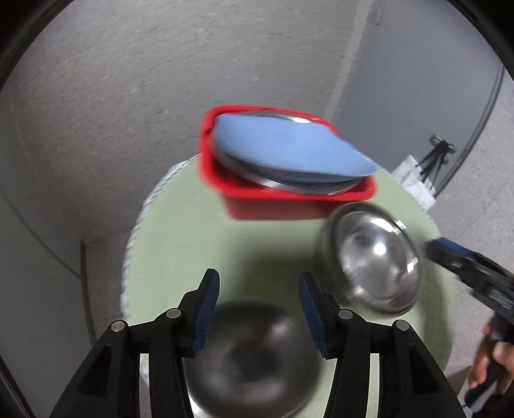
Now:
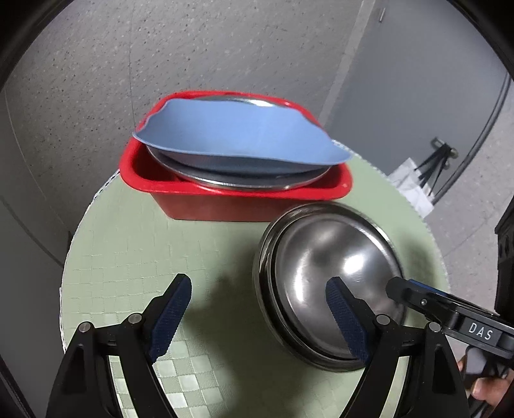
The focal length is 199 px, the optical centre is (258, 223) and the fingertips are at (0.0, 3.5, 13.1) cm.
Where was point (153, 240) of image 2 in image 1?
[219, 238]
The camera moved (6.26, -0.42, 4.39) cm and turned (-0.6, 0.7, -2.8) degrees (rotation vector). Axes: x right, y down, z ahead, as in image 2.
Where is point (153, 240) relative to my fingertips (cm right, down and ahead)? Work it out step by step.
Match in image 1: (219, 238)
Lens distortion: too large to triangulate
Depth ~ 19.0 cm
Right of the camera ~ -11.1 cm
Down from the camera ~ 1.8 cm
Offset = (right, down, depth) - fingertips = (-11.1, 1.8, 19.0) - (0.0, 3.5, 13.1) = (-11.1, -1.7, 5.9) cm
Between the fingers? no
